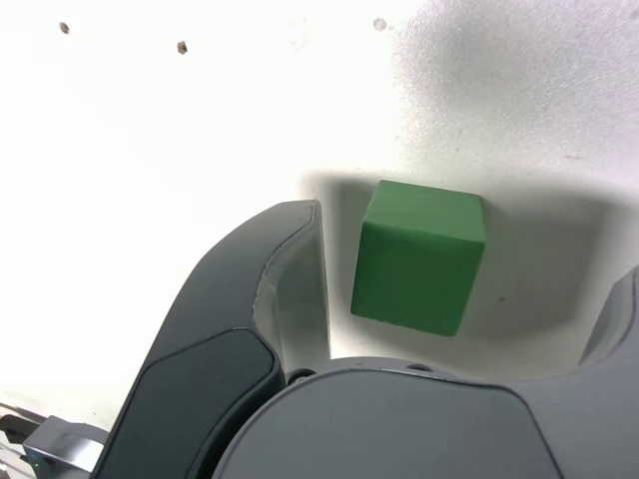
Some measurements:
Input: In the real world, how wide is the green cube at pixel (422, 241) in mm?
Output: about 39 millimetres
